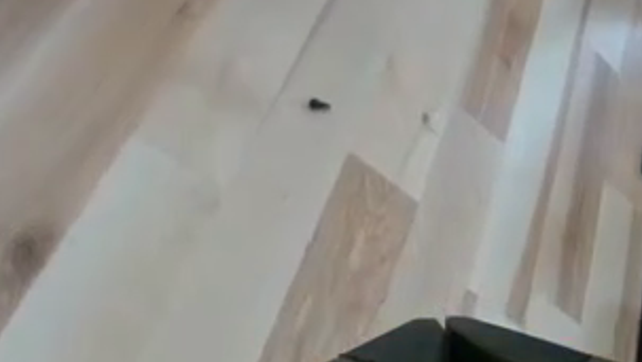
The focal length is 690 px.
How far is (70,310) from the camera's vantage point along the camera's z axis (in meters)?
0.24

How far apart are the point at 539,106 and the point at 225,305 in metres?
0.26

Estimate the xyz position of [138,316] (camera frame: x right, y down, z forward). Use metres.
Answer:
(-0.066, 0.050, 0.256)

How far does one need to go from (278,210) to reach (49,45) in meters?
0.11

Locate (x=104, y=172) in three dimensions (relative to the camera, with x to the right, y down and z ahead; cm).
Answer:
(-8.1, -0.3, 26.8)

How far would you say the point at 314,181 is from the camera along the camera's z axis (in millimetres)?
318

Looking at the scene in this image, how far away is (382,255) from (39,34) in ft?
0.56

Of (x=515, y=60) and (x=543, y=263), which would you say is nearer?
(x=543, y=263)

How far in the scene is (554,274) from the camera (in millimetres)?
389

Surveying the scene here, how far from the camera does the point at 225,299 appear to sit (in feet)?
0.90

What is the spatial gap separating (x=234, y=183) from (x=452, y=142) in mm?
137

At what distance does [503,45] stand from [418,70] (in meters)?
0.08

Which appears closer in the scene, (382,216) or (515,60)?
(382,216)

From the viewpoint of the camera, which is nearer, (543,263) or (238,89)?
(238,89)

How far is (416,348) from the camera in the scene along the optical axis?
0.285 feet

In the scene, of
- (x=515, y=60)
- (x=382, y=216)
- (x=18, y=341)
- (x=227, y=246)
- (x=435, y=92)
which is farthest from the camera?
(x=515, y=60)

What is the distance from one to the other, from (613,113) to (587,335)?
176mm

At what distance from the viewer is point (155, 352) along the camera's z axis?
0.25 meters

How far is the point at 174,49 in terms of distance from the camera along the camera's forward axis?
302 mm

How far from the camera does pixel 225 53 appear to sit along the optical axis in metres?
0.32

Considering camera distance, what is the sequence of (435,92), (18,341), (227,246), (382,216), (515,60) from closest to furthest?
(18,341), (227,246), (382,216), (435,92), (515,60)

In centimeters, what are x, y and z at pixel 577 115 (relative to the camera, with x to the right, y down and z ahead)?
(17.3, -4.4, 45.3)

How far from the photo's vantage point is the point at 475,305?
0.35m
